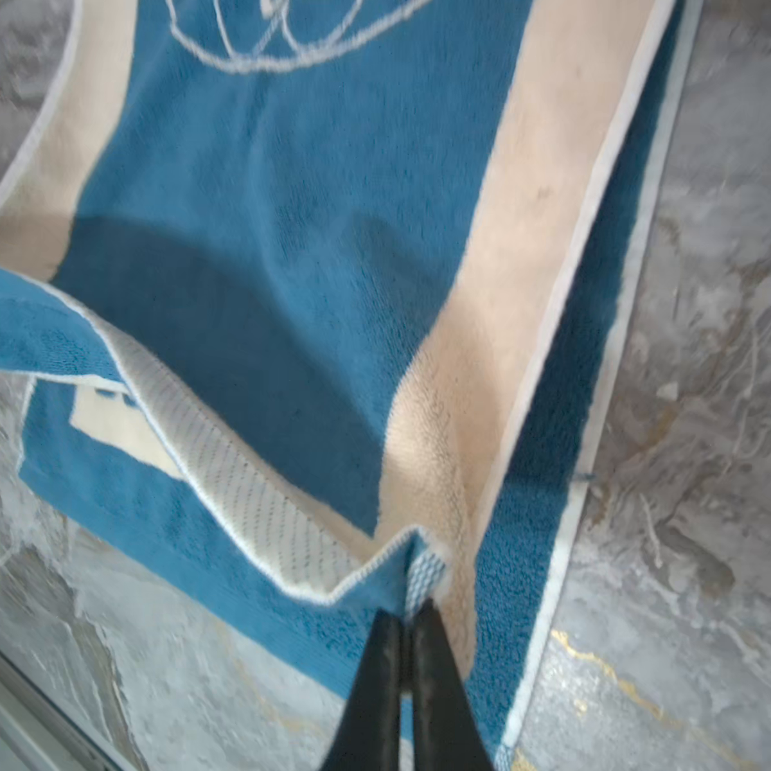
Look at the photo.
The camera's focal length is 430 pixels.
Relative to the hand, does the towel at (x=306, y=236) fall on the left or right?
left
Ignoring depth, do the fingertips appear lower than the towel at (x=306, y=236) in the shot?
yes
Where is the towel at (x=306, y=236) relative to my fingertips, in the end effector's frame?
1.6 inches to the left, 2.1 inches up and 5.2 inches forward
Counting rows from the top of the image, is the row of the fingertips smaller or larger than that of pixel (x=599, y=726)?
smaller
